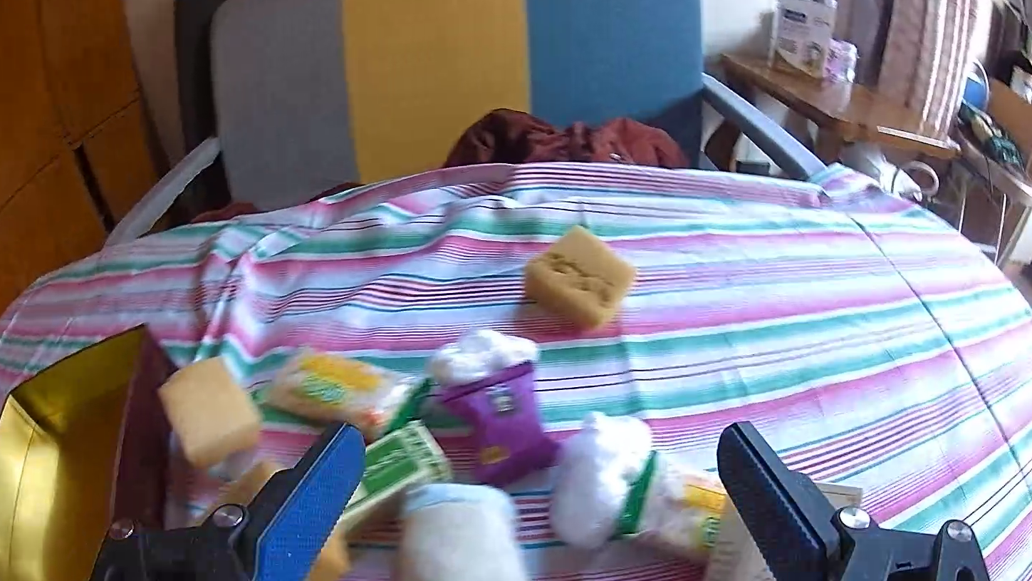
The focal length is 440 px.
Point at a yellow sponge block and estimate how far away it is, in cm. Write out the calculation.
Location: (578, 276)
Edges: (540, 253), (621, 300)
Apparent size = sqrt((621 - 540)^2 + (300 - 253)^2) = 94 px
Real size ≈ 6.8 cm
Depth = focal length * real size / apparent size = 440 * 6.8 / 94 = 31.8 cm
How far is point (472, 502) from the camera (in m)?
0.180
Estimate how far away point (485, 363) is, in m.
0.247
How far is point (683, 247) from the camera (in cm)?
38.2
